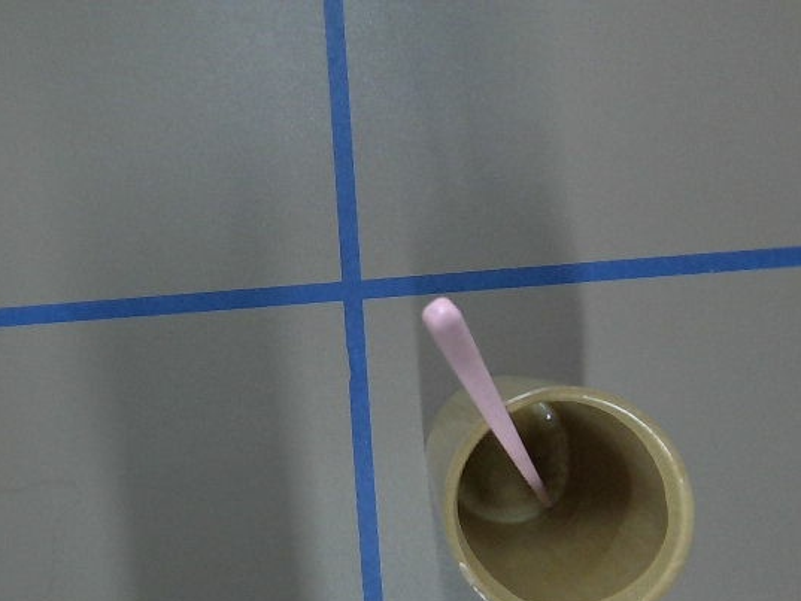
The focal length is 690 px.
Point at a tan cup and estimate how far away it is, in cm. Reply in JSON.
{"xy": [575, 567], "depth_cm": 26.7}
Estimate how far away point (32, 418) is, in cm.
36.5
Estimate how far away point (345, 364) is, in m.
0.356
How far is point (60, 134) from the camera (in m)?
0.361
